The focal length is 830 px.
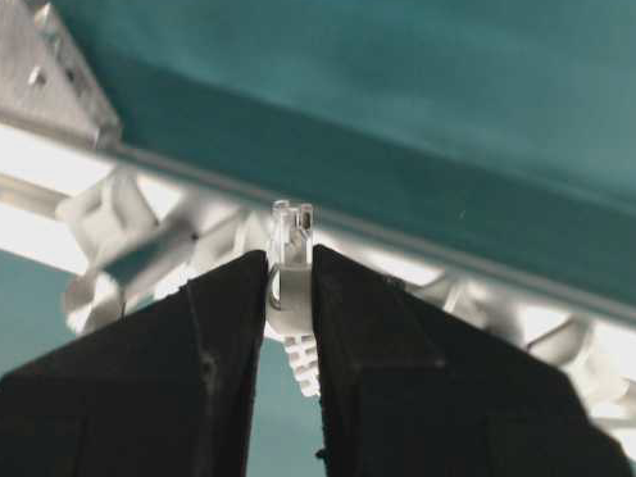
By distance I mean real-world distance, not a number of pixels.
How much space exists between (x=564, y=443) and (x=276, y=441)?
17.2 centimetres

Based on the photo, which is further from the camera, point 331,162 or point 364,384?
point 331,162

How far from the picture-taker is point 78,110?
0.664ft

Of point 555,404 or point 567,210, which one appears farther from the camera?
point 567,210

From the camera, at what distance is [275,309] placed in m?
0.157

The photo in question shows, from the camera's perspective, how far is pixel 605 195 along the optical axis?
0.708 feet

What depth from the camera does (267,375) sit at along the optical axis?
237 mm

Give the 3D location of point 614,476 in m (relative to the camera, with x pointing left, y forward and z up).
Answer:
(-0.026, 0.073, -0.021)

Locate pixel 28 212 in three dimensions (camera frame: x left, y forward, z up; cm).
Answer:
(7.2, 20.5, 0.7)

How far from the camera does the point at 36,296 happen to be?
0.789ft

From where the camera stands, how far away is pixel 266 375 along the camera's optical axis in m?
0.237

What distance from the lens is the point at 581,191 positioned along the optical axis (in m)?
0.216

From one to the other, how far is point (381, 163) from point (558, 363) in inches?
2.70

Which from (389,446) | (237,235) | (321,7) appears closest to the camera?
(389,446)

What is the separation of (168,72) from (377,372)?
0.502 feet

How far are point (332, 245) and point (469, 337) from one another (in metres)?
0.097

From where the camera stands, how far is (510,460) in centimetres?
7.4

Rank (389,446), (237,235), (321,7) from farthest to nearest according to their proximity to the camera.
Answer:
(321,7), (237,235), (389,446)

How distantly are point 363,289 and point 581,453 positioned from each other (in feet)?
0.161

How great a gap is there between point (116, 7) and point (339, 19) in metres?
0.060

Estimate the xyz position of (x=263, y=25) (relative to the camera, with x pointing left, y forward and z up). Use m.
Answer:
(0.014, 0.218, 0.056)

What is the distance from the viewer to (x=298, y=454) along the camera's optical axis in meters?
0.240
